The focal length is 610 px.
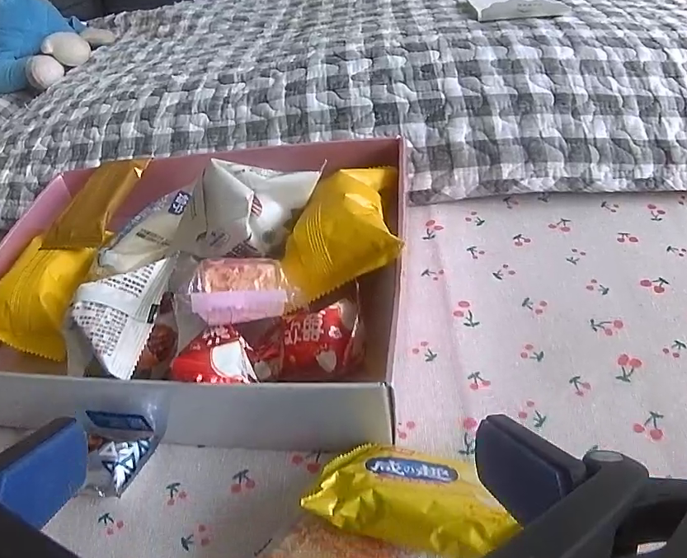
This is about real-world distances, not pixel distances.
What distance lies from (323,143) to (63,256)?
174 millimetres

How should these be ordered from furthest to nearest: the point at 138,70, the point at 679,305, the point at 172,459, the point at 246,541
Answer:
the point at 138,70 > the point at 679,305 > the point at 172,459 > the point at 246,541

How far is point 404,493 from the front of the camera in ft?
0.637

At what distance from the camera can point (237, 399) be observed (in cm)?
24.2

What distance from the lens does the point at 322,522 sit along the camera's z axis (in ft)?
0.697

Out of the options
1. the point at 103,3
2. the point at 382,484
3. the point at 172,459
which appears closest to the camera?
the point at 382,484

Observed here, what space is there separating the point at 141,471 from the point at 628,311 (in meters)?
0.256

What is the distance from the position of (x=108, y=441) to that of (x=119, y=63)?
1.679ft

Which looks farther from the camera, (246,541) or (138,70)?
(138,70)

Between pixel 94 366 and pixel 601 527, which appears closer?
pixel 601 527

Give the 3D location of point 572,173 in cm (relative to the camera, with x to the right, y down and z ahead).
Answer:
(15.0, -6.8, 37.6)

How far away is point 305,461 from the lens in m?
0.259

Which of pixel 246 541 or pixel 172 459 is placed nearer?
pixel 246 541

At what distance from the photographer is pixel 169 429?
26.3 centimetres

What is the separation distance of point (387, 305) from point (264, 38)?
0.409 meters

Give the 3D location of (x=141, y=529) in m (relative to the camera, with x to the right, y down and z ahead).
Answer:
(-0.084, 0.108, 0.237)

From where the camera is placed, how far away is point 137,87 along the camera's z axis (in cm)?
50.6

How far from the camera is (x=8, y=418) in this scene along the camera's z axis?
28.4cm

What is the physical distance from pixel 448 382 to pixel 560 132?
197mm

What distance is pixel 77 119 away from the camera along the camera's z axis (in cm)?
48.4

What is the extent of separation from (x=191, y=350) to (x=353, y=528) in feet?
0.333

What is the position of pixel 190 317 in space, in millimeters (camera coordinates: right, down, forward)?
(-67, 17, 264)

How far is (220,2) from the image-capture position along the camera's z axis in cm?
75.0
